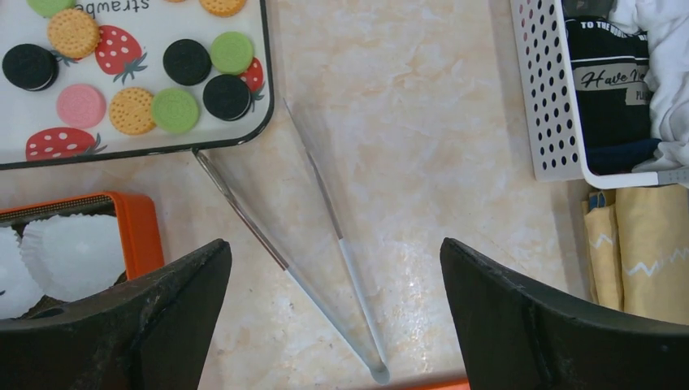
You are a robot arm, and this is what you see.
If the goal is to get the strawberry-printed tray at pixel (153, 22) nearer the photo's vertical midline, should I tap its right or left side?
Left.

Which half of the picture (left or right) would you mask so that the part of the strawberry-printed tray at pixel (153, 22) stays visible?
Right.

